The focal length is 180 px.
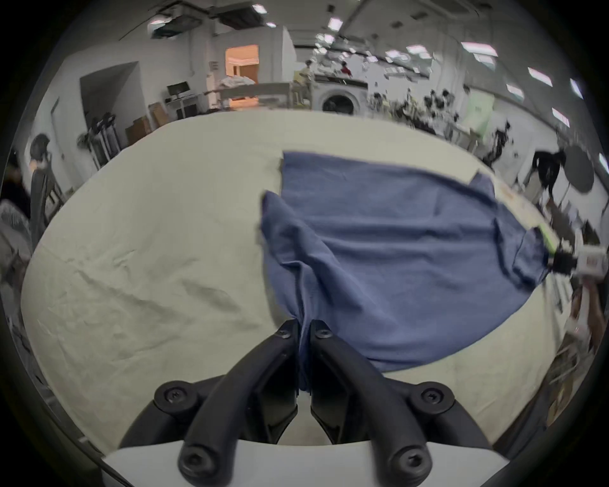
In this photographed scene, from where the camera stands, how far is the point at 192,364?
0.10 meters

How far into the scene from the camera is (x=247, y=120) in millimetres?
546

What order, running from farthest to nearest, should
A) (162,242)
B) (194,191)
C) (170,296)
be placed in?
1. (194,191)
2. (162,242)
3. (170,296)

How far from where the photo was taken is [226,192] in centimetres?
22.8

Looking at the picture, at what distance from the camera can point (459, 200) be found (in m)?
0.26

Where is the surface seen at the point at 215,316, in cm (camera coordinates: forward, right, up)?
(12.8, -7.3, -6.0)

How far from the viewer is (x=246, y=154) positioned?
315mm

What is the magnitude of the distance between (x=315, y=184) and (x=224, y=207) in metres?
0.12

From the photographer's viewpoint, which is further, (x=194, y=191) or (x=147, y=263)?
(x=194, y=191)

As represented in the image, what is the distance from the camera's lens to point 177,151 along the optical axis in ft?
1.15

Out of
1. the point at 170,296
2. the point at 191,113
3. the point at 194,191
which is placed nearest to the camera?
the point at 170,296

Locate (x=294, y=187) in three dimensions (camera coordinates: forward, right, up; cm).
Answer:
(23.4, -1.4, 7.5)

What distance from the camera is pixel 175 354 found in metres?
0.10

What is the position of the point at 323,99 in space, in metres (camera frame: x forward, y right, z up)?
(1.486, 0.194, 1.522)

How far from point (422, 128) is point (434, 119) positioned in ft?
1.57

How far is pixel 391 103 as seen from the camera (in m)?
5.78

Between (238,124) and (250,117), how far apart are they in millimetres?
120

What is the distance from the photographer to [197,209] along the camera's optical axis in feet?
0.67

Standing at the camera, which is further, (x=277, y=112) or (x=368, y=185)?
(x=277, y=112)

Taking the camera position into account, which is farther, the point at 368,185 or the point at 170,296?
the point at 368,185

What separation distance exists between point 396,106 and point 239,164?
904.3 centimetres

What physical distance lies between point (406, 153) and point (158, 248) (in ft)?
1.93

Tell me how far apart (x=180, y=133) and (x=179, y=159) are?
33.3 centimetres
